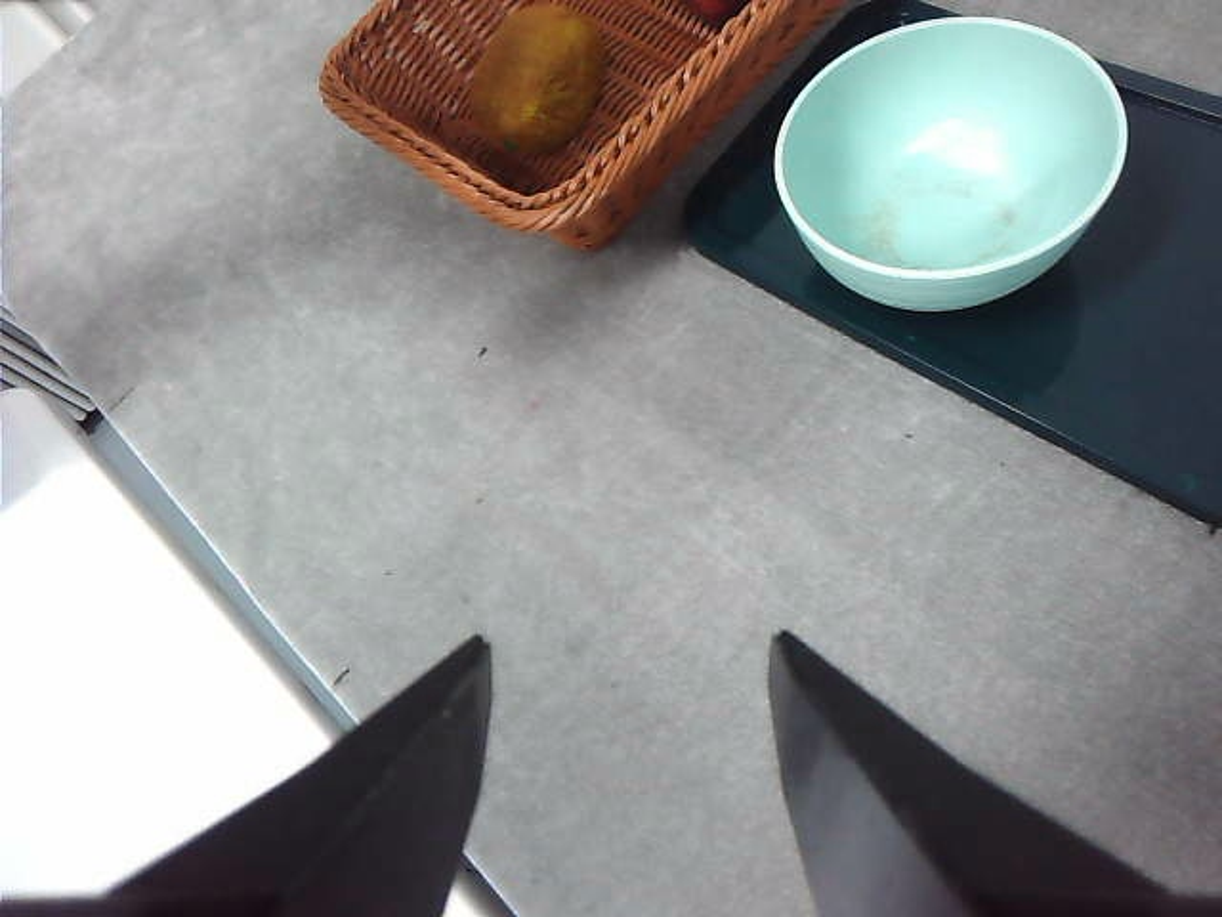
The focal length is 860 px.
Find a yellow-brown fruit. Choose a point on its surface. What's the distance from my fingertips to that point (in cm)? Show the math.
Where the fingertips would meet: pixel (632, 663), depth ≈ 12.3 cm
Yellow-brown fruit: pixel (539, 73), depth ≈ 40.1 cm
Forward = object depth - fingertip depth = 40.1 - 12.3 = 27.8 cm
Right of the fingertips ≈ -4.1 cm
Down from the fingertips ≈ -20.7 cm
Straight-line distance = √(forward² + right² + down²) = √(27.8² + (-4.1)² + (-20.7)²) = 34.9 cm
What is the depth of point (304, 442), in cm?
41.8
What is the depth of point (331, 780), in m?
0.083
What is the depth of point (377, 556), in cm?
37.9
